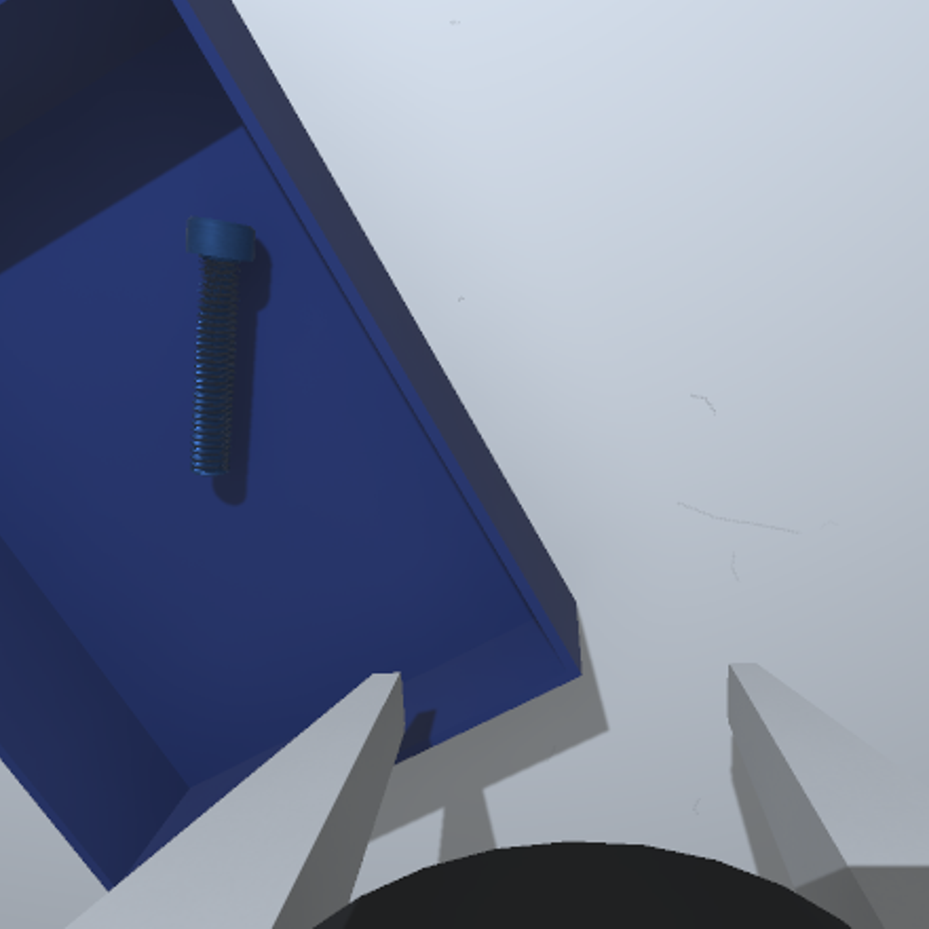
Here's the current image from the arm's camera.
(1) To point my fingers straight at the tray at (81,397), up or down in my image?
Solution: up
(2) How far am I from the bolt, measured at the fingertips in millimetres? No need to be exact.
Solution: 125 millimeters
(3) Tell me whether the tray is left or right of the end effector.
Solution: left
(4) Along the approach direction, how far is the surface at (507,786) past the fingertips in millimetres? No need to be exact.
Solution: 48 millimeters
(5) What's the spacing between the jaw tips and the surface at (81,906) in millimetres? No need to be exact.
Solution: 204 millimeters
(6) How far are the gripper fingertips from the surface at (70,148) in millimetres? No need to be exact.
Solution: 187 millimeters
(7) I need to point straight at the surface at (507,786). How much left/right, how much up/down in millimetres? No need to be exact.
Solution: 17 millimeters left / 63 millimeters down
